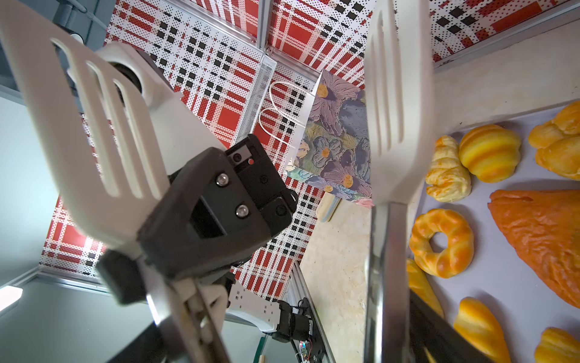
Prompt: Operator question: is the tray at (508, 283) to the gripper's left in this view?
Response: No

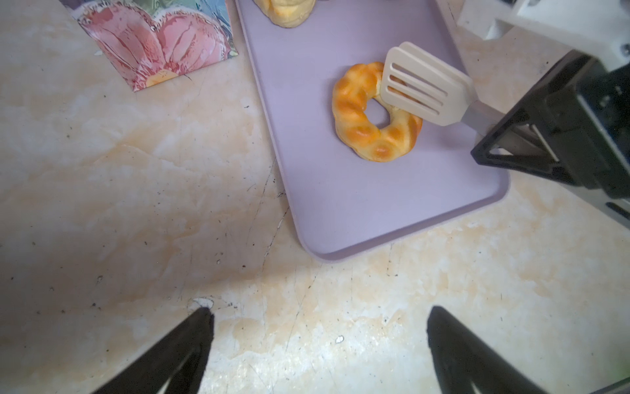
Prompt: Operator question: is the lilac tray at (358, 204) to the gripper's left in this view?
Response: No

